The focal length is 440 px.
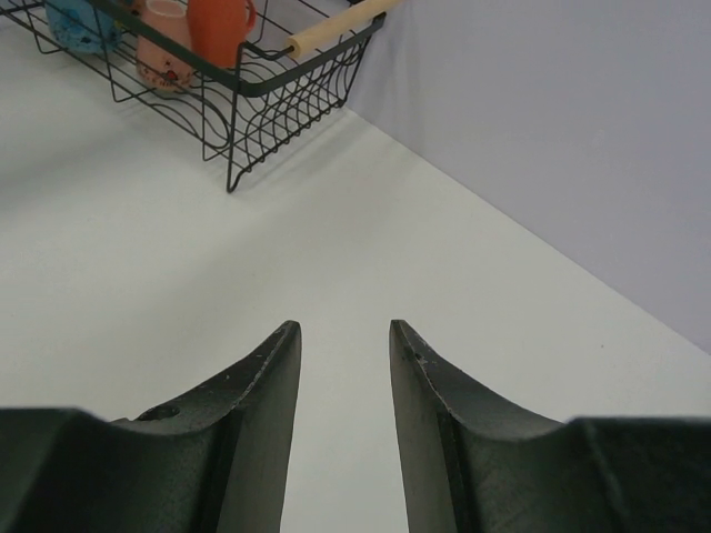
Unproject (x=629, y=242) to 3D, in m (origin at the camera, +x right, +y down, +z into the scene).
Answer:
(0.374, -0.038, 0.588)

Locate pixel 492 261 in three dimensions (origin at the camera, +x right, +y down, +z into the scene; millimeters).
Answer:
(184, -12, 583)

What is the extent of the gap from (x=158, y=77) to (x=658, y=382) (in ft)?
2.431

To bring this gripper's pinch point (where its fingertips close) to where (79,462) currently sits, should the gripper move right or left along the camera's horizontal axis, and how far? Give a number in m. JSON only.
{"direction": "left", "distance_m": 0.017}

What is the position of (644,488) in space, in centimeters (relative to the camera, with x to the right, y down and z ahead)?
(2.1, 1.6, 3.1)

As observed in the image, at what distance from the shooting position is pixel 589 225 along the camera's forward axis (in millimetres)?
605

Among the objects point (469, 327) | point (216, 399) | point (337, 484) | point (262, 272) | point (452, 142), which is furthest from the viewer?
point (452, 142)

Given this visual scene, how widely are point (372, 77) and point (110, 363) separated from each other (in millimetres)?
524

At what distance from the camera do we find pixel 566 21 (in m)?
0.487

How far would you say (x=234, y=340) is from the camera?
405 mm

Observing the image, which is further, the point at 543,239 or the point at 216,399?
the point at 543,239

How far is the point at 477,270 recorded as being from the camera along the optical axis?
56.4cm

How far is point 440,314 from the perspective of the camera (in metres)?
0.501

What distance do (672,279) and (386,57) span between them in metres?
0.503

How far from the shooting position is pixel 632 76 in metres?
0.483

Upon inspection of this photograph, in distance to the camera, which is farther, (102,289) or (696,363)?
(696,363)

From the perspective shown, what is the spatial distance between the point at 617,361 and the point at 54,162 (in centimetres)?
69.7

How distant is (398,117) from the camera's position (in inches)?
26.30

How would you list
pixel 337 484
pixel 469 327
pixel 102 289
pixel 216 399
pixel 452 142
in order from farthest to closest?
pixel 452 142 → pixel 469 327 → pixel 102 289 → pixel 337 484 → pixel 216 399

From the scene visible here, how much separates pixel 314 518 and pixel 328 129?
50.8 cm

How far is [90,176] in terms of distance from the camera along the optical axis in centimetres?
46.2

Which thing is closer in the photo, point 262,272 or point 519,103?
point 262,272

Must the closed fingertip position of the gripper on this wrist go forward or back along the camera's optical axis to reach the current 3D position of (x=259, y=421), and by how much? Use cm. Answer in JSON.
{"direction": "back", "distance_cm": 6.9}

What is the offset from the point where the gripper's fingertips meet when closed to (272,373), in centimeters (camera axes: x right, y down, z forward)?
(-1.4, 0.3, -5.4)

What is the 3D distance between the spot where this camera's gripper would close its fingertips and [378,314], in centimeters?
32.7

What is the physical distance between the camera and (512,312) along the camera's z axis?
53.9 centimetres

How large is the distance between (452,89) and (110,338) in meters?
0.517
